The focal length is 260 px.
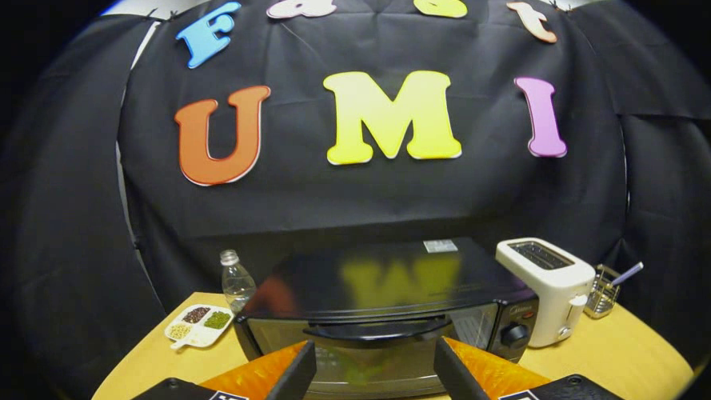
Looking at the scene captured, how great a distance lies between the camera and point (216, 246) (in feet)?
1.976

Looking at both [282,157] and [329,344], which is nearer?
[329,344]

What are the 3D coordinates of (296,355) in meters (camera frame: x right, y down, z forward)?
(-0.035, 0.093, 0.112)

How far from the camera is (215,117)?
0.595 meters

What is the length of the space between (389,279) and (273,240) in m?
0.405

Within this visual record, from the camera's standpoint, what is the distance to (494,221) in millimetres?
589

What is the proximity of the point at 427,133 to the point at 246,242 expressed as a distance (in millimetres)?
548

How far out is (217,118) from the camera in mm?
596

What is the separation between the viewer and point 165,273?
2.038 ft

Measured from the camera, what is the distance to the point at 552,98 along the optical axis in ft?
1.780

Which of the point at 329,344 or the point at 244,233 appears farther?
the point at 244,233

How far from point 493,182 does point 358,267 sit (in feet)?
1.533

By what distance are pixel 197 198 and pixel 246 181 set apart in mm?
161

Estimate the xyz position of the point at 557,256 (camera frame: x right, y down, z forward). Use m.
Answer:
(0.337, 0.095, 0.321)

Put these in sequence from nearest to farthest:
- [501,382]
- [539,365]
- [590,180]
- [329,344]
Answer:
[501,382] < [329,344] < [539,365] < [590,180]

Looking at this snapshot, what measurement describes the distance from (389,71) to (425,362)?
71.3cm

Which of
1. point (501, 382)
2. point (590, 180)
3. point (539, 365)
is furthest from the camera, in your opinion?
point (590, 180)

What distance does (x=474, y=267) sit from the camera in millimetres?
271

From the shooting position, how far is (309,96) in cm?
60.7

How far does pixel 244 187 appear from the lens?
1.962 ft

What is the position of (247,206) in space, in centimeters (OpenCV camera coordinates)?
(-26.9, 1.2, 59.8)

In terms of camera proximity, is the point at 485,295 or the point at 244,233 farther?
the point at 244,233

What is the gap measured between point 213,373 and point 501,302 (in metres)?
0.450
